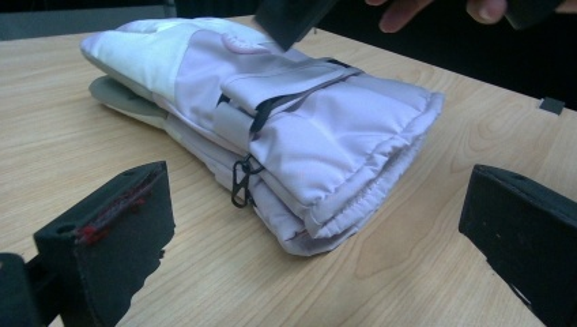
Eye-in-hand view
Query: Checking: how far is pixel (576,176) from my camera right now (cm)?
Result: 23.2 cm or so.
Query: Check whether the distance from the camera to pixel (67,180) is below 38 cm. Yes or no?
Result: yes
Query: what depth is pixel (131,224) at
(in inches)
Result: 2.6 in.
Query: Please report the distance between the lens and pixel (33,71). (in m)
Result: About 0.296 m.
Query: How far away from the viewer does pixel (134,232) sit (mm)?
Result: 67 mm from the camera.
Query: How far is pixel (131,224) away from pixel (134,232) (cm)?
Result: Looks like 0.2 cm.
